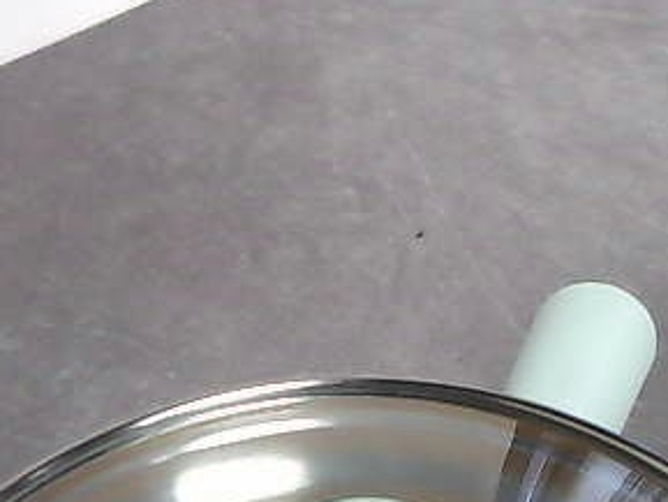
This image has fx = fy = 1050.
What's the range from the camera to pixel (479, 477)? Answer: 185mm
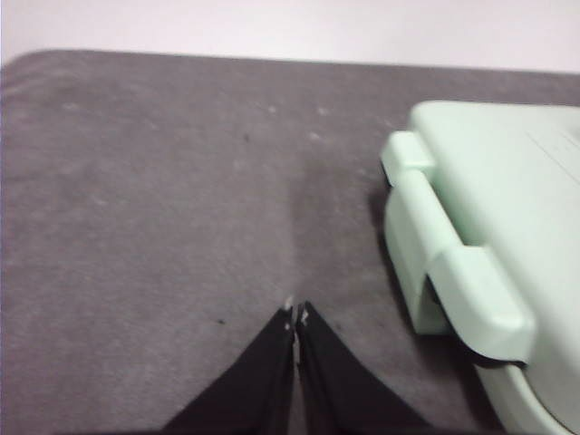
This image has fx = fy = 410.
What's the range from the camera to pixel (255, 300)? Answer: 272mm
